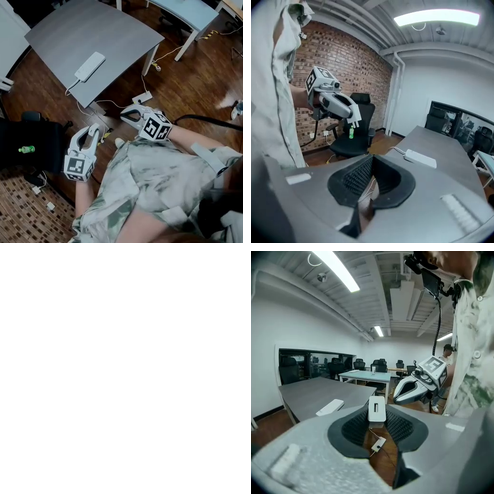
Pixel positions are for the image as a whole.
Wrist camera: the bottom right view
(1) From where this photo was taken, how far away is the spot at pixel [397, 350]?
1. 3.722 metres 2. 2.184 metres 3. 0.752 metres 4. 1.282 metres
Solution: 1
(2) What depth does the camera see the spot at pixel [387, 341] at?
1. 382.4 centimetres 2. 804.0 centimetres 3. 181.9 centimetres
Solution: 1
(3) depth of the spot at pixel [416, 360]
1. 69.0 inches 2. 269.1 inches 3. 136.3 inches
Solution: 3
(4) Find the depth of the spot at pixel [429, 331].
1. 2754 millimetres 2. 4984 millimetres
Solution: 1
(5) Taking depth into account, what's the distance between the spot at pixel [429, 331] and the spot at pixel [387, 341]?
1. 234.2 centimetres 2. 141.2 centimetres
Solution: 1
